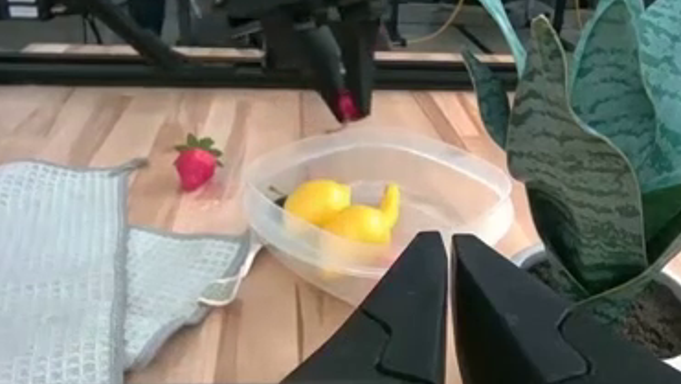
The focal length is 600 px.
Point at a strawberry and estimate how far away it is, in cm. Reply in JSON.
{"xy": [197, 160], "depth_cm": 48.6}
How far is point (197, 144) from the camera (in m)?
0.495
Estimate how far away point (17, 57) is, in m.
0.711
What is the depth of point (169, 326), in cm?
33.1
